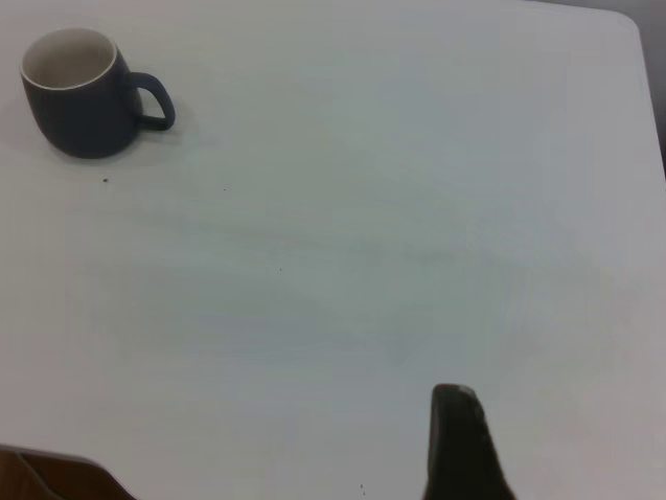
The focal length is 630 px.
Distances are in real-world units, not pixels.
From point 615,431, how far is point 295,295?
0.850 ft

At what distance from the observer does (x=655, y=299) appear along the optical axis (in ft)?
1.725

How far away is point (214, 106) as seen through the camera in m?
0.630

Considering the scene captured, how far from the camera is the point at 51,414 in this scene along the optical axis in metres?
0.461

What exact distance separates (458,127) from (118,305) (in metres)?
0.355

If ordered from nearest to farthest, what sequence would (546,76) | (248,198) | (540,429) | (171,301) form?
(540,429) → (171,301) → (248,198) → (546,76)

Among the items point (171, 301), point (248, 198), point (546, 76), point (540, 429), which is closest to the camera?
point (540, 429)

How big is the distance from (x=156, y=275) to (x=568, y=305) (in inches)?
13.30

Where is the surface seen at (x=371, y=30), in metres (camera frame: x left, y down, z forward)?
(-0.042, -0.238, 0.696)

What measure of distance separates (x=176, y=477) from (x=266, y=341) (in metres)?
0.117

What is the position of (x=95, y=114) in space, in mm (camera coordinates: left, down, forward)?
(204, -117, 551)

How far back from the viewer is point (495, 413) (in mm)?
470

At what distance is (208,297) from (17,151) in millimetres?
245

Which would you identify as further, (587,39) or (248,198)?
(587,39)

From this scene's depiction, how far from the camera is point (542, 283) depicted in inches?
20.91

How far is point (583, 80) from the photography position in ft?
2.171

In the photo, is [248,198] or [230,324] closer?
[230,324]

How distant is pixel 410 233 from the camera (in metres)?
0.555

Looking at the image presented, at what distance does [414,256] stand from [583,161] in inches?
7.76

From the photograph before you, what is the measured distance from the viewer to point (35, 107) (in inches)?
21.46

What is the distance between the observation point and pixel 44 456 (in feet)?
1.455

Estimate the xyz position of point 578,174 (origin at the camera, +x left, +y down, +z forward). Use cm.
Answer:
(-22.7, -7.0, 59.5)

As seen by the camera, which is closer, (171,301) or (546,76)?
(171,301)
